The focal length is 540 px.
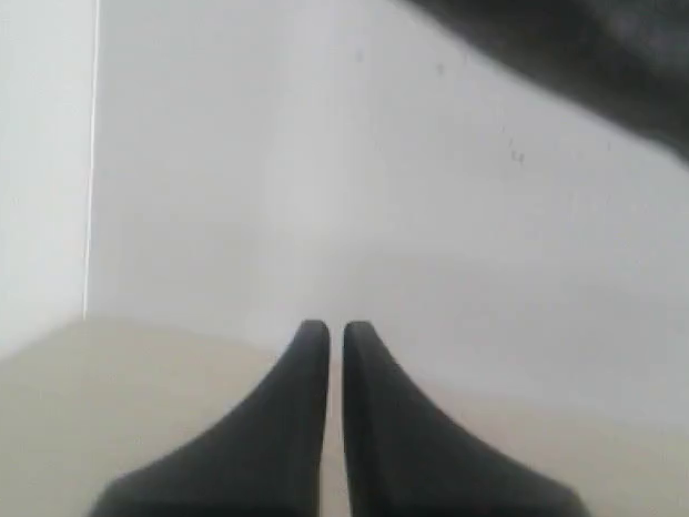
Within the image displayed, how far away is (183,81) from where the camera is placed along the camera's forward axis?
26.93 inches

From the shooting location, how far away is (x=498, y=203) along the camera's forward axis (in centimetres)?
65.5

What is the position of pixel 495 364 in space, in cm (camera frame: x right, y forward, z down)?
(19.5, 71.5, 13.6)

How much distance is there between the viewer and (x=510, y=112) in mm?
625

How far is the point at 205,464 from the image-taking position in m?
0.06

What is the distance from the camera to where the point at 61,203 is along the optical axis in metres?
0.70

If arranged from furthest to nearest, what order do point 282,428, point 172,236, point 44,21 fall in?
point 172,236 → point 44,21 → point 282,428

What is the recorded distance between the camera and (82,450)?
1.762 feet

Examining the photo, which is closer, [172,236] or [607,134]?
[607,134]

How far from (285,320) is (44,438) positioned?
1.011 ft

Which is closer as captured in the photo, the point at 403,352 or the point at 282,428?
the point at 282,428

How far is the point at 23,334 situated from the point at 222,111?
378 mm

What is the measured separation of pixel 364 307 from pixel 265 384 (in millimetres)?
641

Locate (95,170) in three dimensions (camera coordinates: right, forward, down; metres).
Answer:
(-0.336, 0.739, -0.120)

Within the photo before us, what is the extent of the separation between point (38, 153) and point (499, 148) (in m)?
0.55

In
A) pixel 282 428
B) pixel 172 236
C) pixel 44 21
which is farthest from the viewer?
pixel 172 236

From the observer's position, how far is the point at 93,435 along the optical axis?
0.56 metres

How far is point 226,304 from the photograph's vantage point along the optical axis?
2.497ft

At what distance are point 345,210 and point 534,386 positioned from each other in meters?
0.33

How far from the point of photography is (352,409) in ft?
0.27

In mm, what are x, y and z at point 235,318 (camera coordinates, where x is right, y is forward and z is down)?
(-151, 766, 84)

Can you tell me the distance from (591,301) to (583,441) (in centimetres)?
16.8

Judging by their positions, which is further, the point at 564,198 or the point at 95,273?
the point at 95,273
